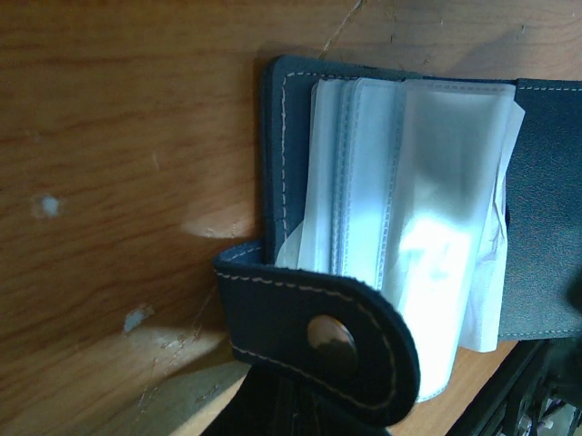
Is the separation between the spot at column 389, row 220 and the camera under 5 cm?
Nope.

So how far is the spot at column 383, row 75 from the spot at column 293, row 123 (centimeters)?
Around 3.5 cm.

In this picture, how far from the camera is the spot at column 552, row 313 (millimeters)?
Around 137 mm.

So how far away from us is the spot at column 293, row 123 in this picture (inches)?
Around 3.1 in.

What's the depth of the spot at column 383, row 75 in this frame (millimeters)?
Around 96 mm.

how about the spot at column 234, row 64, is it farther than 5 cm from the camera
Yep.

